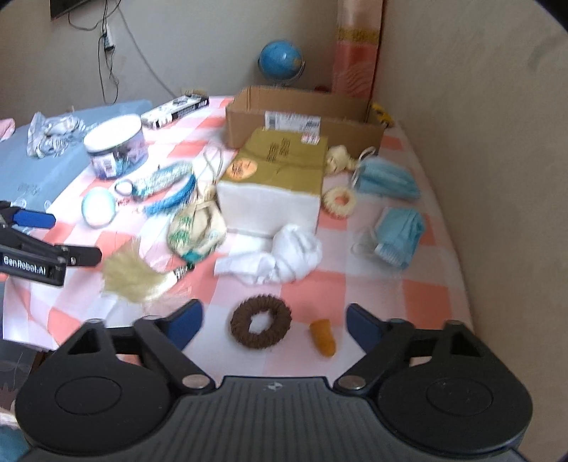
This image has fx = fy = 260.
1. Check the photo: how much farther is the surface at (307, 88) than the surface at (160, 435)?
Close to 120.1 centimeters.
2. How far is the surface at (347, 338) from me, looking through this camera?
It's 19.9 centimeters away.
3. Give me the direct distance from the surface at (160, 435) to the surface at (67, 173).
Straight line: 87.2 centimeters.
